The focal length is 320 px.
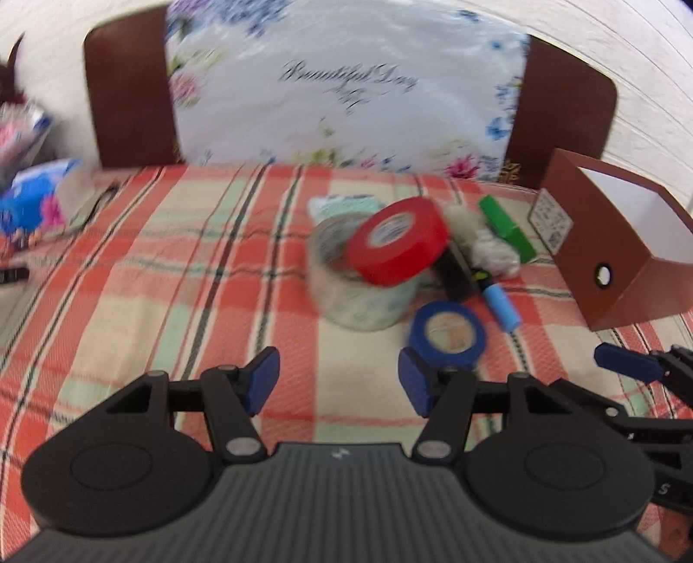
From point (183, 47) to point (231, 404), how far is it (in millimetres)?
427

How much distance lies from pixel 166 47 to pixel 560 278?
0.546 m

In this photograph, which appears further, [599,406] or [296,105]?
[296,105]

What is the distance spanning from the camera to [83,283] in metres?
0.233

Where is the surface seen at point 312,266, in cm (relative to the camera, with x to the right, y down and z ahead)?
(-1.6, -0.9, 21.9)

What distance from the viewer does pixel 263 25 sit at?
0.291 metres

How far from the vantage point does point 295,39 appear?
0.305 meters

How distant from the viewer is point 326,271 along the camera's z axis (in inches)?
8.27

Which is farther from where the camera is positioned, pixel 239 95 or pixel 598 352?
pixel 239 95

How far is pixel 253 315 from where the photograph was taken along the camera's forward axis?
23.2cm

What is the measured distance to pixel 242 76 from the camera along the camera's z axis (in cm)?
33.3

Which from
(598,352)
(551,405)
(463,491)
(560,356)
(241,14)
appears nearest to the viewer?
(463,491)

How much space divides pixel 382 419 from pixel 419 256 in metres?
0.100

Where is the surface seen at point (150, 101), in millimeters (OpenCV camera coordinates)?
(-257, -245, 344)

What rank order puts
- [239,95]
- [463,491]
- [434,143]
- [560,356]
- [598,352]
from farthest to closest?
[434,143] → [239,95] → [560,356] → [598,352] → [463,491]

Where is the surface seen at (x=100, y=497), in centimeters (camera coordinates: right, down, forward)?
(-4.2, 3.9, 3.6)

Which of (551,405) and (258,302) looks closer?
(551,405)

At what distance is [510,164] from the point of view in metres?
0.413

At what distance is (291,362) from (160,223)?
0.699ft

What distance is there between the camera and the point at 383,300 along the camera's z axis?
0.210 meters

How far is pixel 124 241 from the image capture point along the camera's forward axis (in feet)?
0.908

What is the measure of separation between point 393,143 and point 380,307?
27.8 cm
